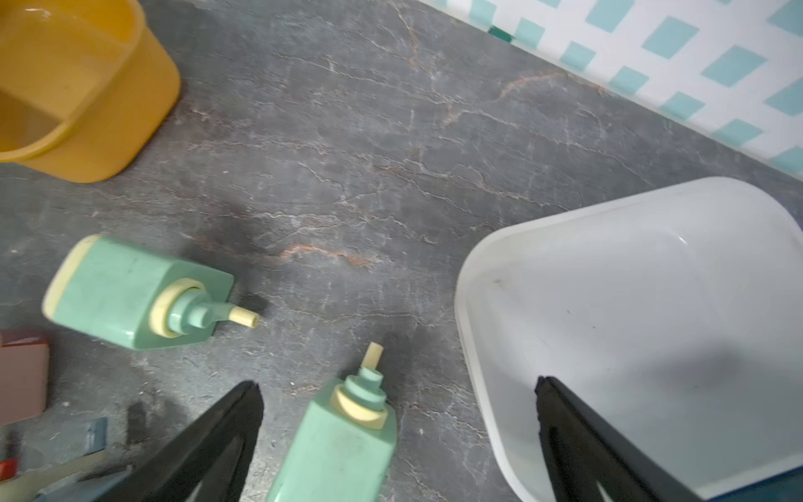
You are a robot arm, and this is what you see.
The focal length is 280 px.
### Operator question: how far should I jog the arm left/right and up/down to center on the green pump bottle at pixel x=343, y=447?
left: 3 cm; down: 7 cm

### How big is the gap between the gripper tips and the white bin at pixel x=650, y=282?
27 cm

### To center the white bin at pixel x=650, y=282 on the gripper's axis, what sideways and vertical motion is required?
right: 22 cm; down: 5 cm

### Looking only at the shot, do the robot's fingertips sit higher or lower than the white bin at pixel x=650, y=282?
lower

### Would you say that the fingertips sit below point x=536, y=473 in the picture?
no

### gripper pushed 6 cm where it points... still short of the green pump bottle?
no

